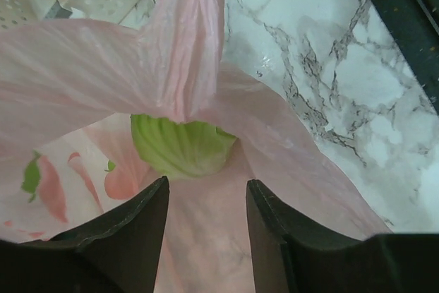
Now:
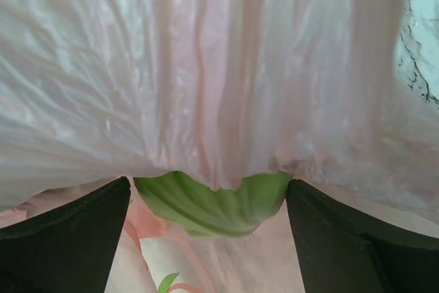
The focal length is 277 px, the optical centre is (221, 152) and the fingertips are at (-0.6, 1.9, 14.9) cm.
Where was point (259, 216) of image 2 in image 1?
[204, 164]
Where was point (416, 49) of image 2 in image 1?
[291, 70]
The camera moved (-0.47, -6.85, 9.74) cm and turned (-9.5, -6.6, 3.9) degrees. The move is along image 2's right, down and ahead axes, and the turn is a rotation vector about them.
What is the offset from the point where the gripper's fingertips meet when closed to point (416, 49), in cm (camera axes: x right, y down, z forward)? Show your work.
Match in image 1: (291, 70)
Lens distortion: small
With the camera's turn undone = (291, 70) rotated by (9.5, 6.6, -3.9) degrees = (324, 6)
Disparity in x = 324 − 416 = -92 px
Pixels from centre = 324 − 221 = 103 px
Depth = (focal length × move right − pixels from centre × move ahead) / disparity = (277 × (-0.47) − 103 × 9.74) / (-92) = (-130.19 − 1003.22) / (-92) = -1133.41 / (-92) = 12.3 cm
Right of the camera = (x − centre x) × depth / focal length = (416 − 221) × 12.3 / 277 = 8.7 cm
Down from the camera = (y − centre y) × depth / focal length = (49 − 152) × 12.3 / 277 = -4.6 cm
From the fingertips = (right, down, depth) − fingertips = (8.7, -4.6, 12.3) − (-0.6, 1.9, 14.9) = (9.3, -6.5, -2.6) cm
Would the fingertips close on that exact spot? no
